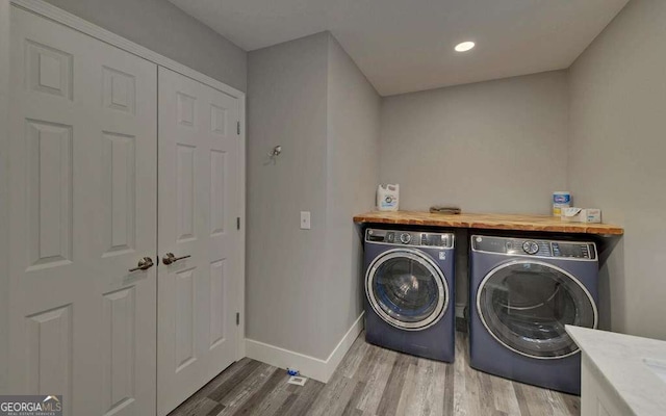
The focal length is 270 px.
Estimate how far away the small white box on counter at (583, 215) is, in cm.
185.8
